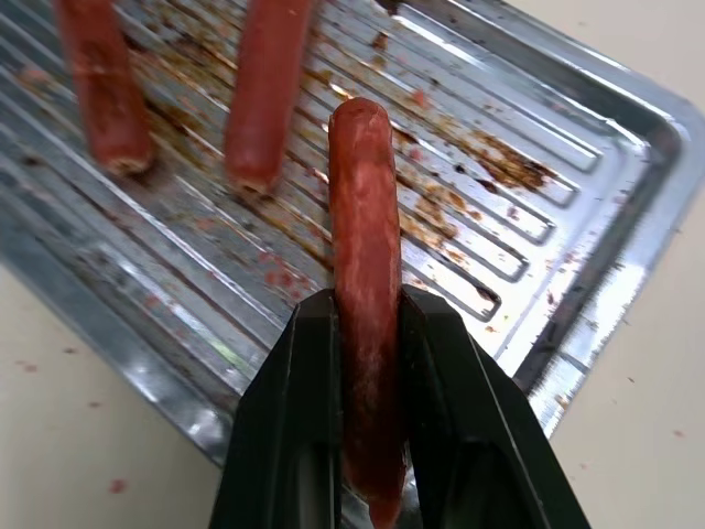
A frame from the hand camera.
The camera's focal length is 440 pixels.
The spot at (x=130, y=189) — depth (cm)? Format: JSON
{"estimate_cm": 12.4}
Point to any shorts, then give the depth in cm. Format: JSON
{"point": null, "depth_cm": null}
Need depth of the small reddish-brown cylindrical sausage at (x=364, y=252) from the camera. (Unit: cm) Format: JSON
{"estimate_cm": 9.0}
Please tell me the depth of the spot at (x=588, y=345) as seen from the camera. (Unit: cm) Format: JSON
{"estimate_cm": 10.4}
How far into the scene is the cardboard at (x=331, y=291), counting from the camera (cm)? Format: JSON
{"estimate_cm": null}
